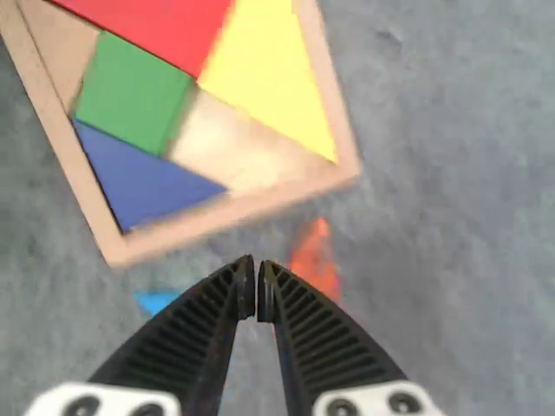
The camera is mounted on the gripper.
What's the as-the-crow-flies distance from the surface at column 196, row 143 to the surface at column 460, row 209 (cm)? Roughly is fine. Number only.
14

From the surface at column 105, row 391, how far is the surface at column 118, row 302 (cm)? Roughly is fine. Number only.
12

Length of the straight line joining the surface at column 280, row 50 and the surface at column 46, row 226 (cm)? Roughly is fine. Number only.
13

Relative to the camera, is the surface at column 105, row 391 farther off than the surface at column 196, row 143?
No

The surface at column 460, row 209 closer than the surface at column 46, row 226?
No

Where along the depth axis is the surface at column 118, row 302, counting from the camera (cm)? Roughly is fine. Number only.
18

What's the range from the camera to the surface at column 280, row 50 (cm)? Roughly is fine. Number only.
17

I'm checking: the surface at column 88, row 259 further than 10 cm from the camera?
Yes

